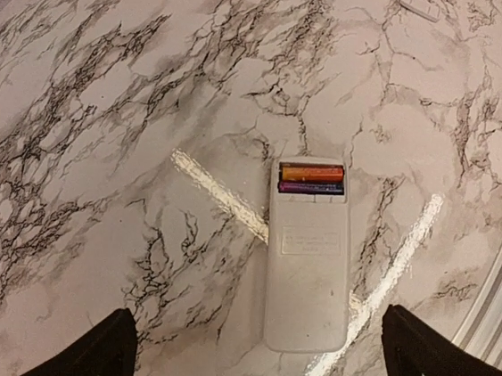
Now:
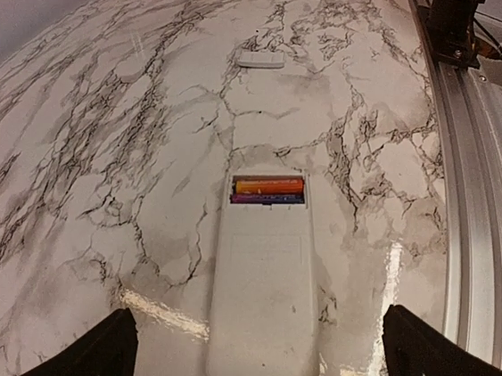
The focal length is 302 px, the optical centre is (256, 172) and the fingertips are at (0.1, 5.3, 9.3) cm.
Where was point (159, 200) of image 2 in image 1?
[323, 104]
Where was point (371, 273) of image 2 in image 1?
[458, 222]
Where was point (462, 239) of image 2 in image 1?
out of view
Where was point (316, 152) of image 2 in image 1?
[449, 114]
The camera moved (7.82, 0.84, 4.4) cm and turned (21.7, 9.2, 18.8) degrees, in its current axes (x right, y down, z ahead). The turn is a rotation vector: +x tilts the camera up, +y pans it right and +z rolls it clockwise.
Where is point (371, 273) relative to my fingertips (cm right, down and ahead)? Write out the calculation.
Same point in image 1: (458, 222)
Lens distortion: too large to triangulate
Estimated depth ≈ 16.3 cm
Right of the camera ≈ 6.8 cm
Down from the camera ≈ 6.0 cm
Offset = (right, down, depth) − fingertips = (6.8, 6.0, 16.3) − (0.1, 5.3, 9.3) = (6.7, 0.7, 7.0) cm
Between the fingers? no
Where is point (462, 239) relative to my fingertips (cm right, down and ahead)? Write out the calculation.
Same point in image 1: out of view, so can't triangulate
Estimated depth ≈ 16.9 cm
Right of the camera ≈ 14.0 cm
Down from the camera ≈ 4.5 cm
Offset = (right, down, depth) − fingertips = (14.0, 4.5, 16.9) − (0.1, 5.3, 9.3) = (13.9, -0.8, 7.6) cm
Between the fingers? no
